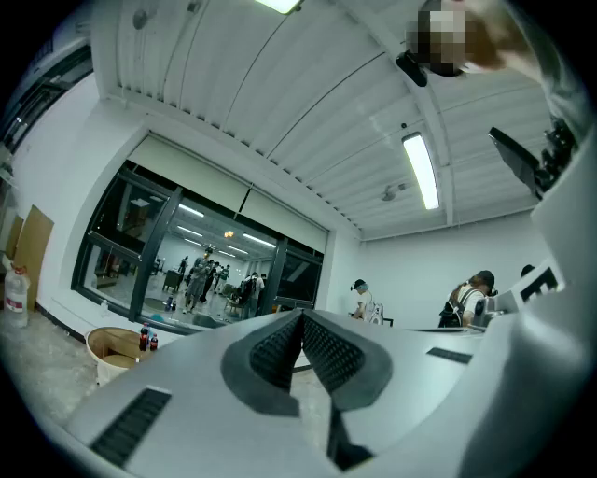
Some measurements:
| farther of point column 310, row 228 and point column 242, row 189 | point column 310, row 228 |
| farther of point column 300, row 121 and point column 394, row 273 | point column 394, row 273 |
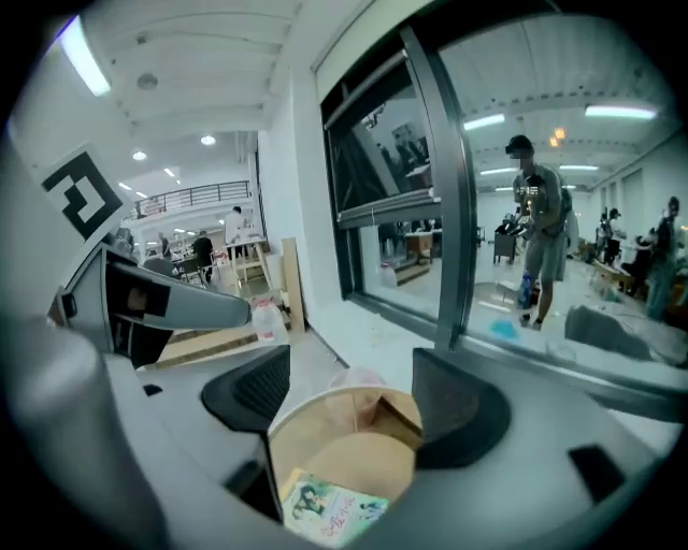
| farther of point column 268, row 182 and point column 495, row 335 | point column 268, row 182 |
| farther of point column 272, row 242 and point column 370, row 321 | point column 272, row 242 |
